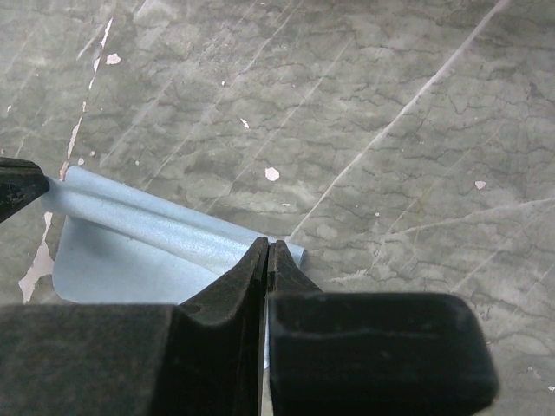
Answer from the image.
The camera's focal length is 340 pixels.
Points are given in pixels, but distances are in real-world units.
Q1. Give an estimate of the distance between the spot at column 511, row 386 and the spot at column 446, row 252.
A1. 0.066 m

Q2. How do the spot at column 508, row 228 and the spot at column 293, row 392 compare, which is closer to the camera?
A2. the spot at column 293, row 392

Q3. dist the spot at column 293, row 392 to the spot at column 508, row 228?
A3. 0.155 m

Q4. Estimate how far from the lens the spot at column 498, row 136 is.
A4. 0.154 m

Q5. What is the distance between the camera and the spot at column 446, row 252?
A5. 0.158 m

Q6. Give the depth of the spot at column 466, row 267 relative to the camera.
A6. 0.157 m

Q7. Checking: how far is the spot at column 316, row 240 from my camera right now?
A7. 0.169 m

